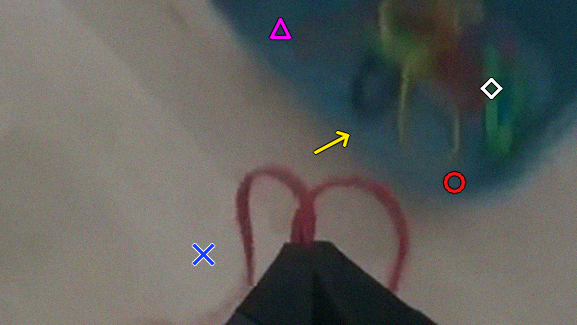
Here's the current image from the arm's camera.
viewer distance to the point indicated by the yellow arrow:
32.0 centimeters
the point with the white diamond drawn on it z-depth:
31.6 centimeters
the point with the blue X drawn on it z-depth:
30.2 centimeters
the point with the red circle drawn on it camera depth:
30.3 centimeters
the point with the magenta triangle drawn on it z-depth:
33.7 centimeters
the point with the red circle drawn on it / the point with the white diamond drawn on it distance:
6.0 centimeters
